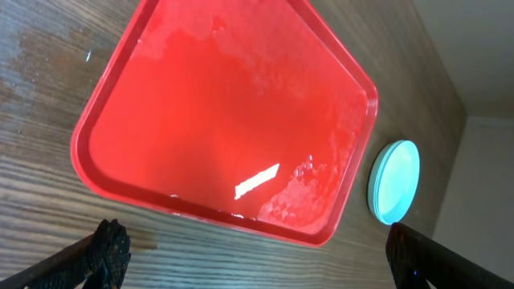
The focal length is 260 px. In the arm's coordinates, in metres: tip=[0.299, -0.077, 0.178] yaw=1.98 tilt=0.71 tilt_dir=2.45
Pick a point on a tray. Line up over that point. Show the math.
Tray: at (222, 132)
Spot straight below the gripper: (134, 154)
Offset right in the picture: about 0.096 m
Offset up in the picture: about 0.015 m
Picture right, in the arm's axes = (cos(yaw), sin(yaw)) = (cos(1.98), sin(1.98)) = (-0.398, 0.917)
Picture up, in the arm's axes = (-sin(yaw), cos(yaw)) = (-0.917, -0.398)
Move = offset right * picture right + offset up * picture up = 0.096 * (-0.398, 0.917) + 0.015 * (-0.917, -0.398) = (-0.052, 0.082) m
Target = tip + move = (0.299, -0.077) + (-0.052, 0.082) = (0.247, 0.005) m
Length of the move = sqrt((-0.052)^2 + 0.082^2) = 0.097 m
Lined up to begin with (within 0.02 m)? 0.097 >= 0.02, so no
